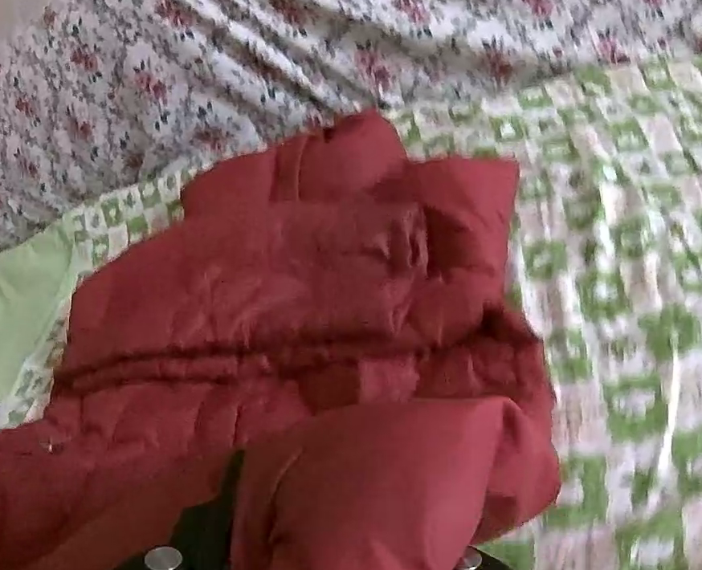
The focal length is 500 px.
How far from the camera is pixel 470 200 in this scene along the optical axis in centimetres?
38.5

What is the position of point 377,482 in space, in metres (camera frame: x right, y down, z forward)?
(0.005, 0.032, 0.076)

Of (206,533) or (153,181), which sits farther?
(153,181)

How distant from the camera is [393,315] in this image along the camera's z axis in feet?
1.113

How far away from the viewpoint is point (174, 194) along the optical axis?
0.636 m

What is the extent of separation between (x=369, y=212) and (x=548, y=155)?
8.21 inches

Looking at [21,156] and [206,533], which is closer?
[206,533]

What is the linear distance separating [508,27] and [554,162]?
0.621ft

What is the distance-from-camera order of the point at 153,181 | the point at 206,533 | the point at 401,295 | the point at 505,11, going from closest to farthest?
the point at 206,533 → the point at 401,295 → the point at 505,11 → the point at 153,181

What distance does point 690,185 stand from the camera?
0.360 m

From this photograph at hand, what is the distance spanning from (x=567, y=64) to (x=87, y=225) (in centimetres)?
70.8

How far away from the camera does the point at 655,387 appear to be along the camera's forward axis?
254 millimetres

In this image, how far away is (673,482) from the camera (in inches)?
8.09

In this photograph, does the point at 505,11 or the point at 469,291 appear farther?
the point at 505,11

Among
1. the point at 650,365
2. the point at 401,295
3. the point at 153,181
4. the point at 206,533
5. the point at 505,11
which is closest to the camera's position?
the point at 206,533

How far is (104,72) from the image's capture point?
0.554m

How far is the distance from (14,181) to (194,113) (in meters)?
0.350

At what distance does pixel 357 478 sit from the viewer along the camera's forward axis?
78 mm

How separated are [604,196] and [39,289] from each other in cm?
81.6

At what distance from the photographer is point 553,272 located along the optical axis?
36.8 cm

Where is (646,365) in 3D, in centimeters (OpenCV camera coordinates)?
(18.9, 4.6, 26.8)

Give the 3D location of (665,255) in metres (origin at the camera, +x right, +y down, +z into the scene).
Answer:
(0.242, -0.028, 0.323)
